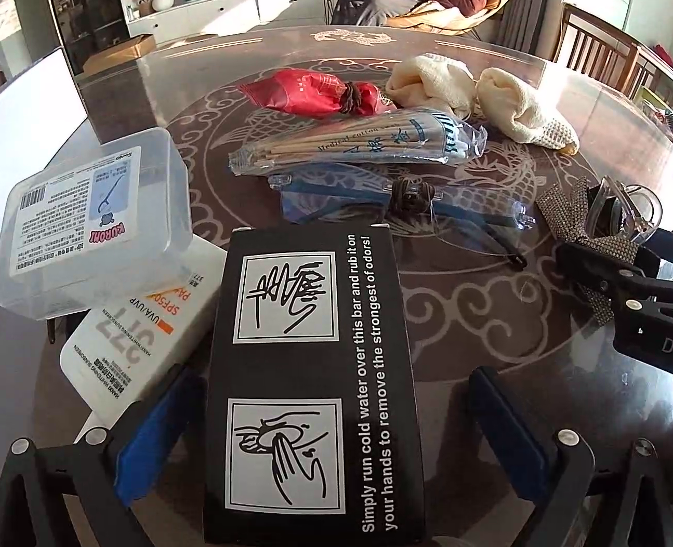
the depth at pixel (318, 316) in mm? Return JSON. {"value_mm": 92}
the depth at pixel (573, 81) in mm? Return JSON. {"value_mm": 373}
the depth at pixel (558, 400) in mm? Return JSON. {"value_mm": 107}
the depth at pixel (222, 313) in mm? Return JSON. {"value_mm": 92}
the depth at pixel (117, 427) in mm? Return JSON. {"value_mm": 66}
